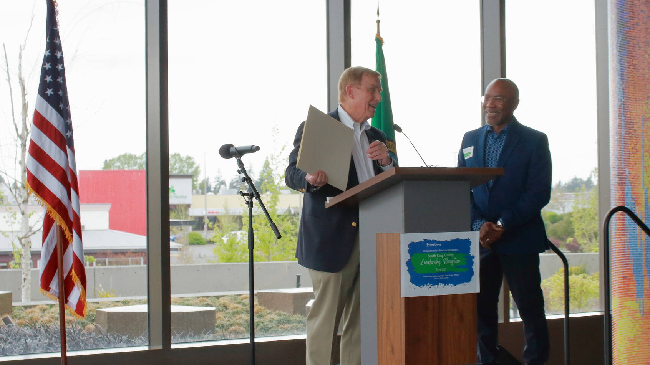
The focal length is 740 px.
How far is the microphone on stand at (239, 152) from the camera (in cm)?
290.4
